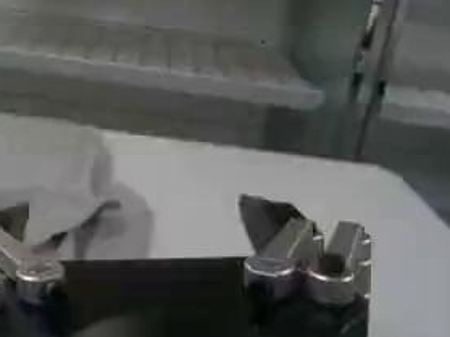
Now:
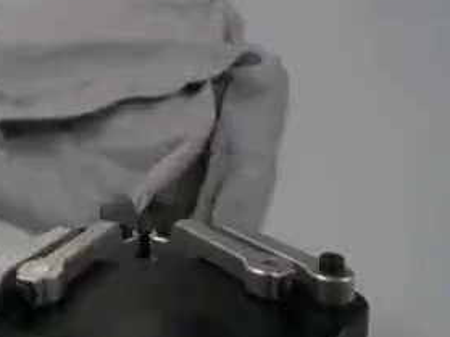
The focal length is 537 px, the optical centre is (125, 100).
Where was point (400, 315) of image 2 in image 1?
out of view
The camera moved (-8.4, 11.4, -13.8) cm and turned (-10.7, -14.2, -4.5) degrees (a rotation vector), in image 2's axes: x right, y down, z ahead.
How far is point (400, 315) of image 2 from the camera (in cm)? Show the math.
Match in image 1: out of view, so can't triangulate
Depth ≈ 19.7 cm
